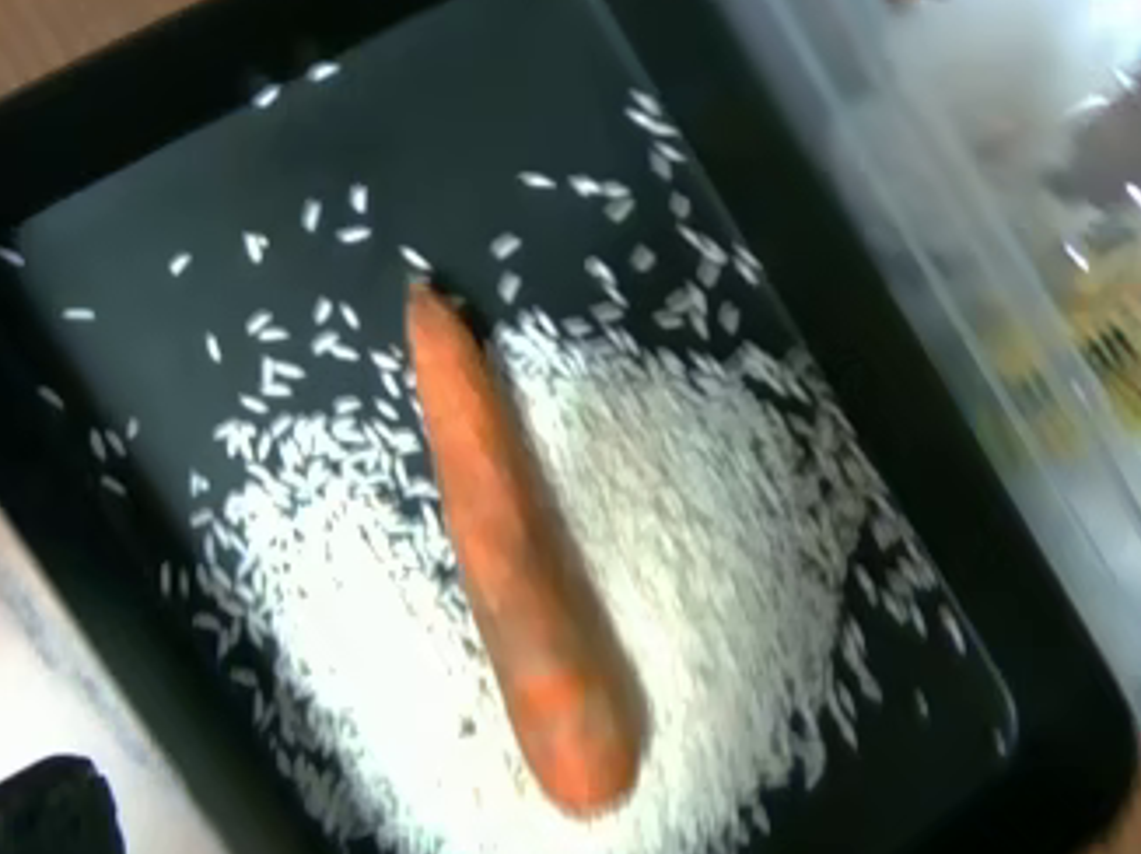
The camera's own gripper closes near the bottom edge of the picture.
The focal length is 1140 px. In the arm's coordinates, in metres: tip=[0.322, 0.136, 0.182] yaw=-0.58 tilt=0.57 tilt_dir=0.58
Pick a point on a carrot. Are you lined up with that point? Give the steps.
Carrot: at (544, 624)
Spot straight below the gripper: (447, 593)
Error right in the image ≈ 0.020 m
Error up in the image ≈ -0.005 m
Image right, in the arm's axes = (cos(yaw), sin(yaw)) = (cos(-0.58), sin(-0.58)) = (0.836, -0.548)
Image up, in the arm's axes = (-sin(yaw), cos(yaw)) = (0.548, 0.836)
Move = error right * image right + error up * image up = 0.020 * (0.836, -0.548) + (-0.005) * (0.548, 0.836) = (0.014, -0.015) m
Goal = tip + move = (0.322, 0.136) + (0.014, -0.015) = (0.336, 0.121) m
Distance to move = sqrt(0.014^2 + (-0.015)^2) = 0.021 m
Lined up (within 0.02 m)? 0.021 >= 0.02, so no
